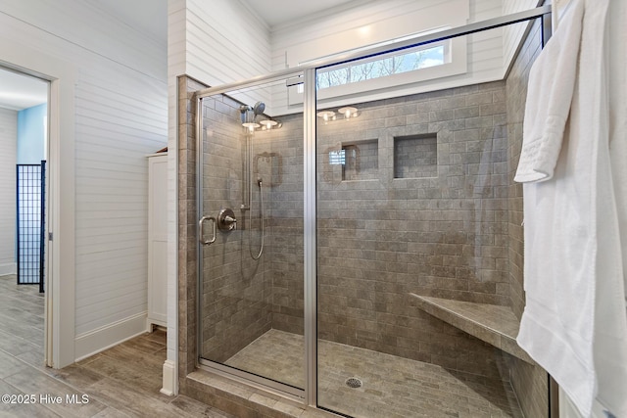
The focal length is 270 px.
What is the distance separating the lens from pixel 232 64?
231cm

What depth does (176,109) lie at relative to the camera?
1908 millimetres

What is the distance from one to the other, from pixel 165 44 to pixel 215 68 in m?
1.57

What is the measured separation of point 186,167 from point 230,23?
1.33 m

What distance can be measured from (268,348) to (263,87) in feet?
6.11

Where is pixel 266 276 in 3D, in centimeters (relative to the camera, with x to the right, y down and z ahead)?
(-35, 51, 207)

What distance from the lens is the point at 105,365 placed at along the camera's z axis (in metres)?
2.16

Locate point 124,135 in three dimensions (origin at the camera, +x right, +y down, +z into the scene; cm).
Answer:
(-185, -72, 269)

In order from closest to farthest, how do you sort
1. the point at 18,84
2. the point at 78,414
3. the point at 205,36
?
the point at 78,414, the point at 205,36, the point at 18,84

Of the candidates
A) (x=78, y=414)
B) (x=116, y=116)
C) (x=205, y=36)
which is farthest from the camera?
(x=116, y=116)

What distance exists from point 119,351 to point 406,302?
8.11ft

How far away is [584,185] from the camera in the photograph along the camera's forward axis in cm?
71

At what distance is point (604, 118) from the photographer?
2.23ft

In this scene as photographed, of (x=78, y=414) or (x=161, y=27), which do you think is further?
(x=161, y=27)

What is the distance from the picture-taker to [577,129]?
0.74 m

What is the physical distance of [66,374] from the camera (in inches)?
79.8

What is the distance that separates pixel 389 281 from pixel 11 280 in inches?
244

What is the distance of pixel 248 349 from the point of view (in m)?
2.00

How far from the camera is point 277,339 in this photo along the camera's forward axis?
200 centimetres

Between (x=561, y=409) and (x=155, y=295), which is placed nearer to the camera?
(x=561, y=409)

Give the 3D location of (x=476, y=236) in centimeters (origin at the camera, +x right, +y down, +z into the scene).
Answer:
(111, 19, 187)

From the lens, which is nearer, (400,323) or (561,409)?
(561,409)

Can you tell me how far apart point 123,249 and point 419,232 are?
2.71 m
